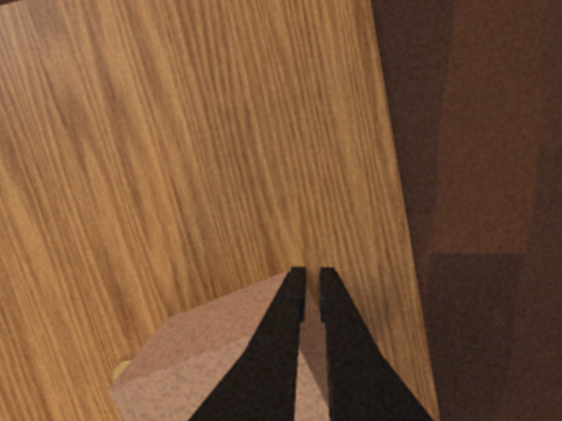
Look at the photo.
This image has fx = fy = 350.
Query: What is the distance between the camera and the box located at x=203, y=360, in millimetres? Return JSON.
Result: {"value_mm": 139}
Query: Taking depth into account, what's the distance between the point at x=74, y=406 and the box located at x=203, y=360, in millimetres? Return JSON.
Result: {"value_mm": 134}
Query: I wonder if the point at x=442, y=307 is further away from the camera than the point at x=74, y=406. Return JSON.
Result: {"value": false}
Query: please estimate depth for the point at x=167, y=254
Measure in millimetres. Return JSON.
Result: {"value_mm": 191}
Query: Can you tell me which is farther away, the point at x=38, y=279 or the point at x=501, y=202? Return JSON.
Result: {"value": "point at x=38, y=279"}
Query: Camera-to-point at x=480, y=345 range, in millimetres? Return JSON.
Result: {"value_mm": 185}
